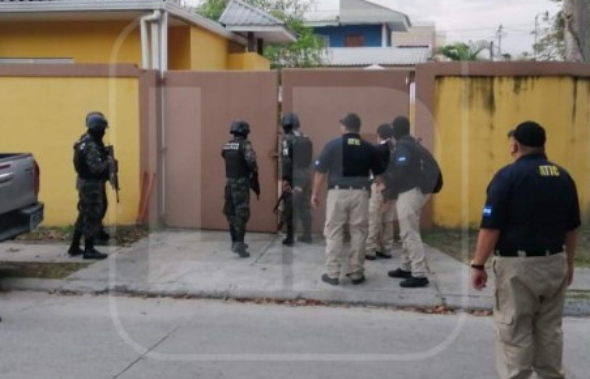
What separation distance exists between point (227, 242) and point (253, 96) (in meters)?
2.05

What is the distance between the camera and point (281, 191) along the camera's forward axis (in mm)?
10270

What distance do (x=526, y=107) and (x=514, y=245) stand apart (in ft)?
20.4

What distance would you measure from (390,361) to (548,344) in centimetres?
143

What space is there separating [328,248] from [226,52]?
999 cm

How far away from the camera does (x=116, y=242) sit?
33.7 ft

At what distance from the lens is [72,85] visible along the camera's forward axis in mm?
10985

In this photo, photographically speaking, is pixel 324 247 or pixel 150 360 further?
pixel 324 247

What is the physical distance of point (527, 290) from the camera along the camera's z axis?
459 cm

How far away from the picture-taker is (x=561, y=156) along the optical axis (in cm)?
1046

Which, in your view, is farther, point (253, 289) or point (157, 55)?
point (157, 55)

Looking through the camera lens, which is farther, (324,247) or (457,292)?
(324,247)

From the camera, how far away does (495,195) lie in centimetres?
460

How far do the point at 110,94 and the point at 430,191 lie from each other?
513cm

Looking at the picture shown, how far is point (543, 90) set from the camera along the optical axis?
409 inches

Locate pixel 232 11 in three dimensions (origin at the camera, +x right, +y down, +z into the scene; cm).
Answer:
(-142, -409, 1768)

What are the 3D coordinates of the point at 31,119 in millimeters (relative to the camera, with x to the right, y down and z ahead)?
(-3780, -1004, 11116)

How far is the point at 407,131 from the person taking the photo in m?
8.32

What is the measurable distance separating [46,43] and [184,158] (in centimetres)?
459

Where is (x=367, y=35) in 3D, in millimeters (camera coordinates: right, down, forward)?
(4171, -8829, 44296)

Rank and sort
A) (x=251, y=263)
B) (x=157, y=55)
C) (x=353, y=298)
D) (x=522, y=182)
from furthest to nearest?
(x=157, y=55), (x=251, y=263), (x=353, y=298), (x=522, y=182)

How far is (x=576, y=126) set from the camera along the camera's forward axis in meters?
10.6

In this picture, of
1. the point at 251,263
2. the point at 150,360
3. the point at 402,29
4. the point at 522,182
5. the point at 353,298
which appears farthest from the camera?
the point at 402,29
